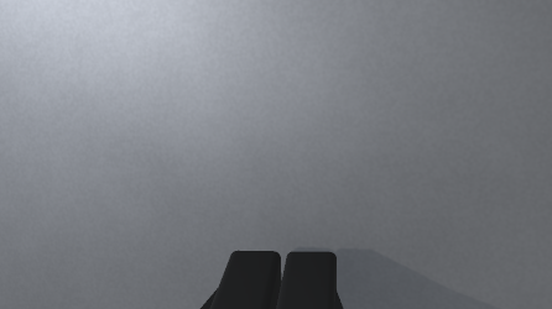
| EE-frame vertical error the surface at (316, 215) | 1.1 centimeters up |
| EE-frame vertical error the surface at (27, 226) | 0.3 centimeters up |
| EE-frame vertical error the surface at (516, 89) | 3.6 centimeters up |
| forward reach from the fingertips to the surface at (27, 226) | 1.9 centimeters |
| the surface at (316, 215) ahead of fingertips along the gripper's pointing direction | 0.8 centimeters |
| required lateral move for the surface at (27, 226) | Left |
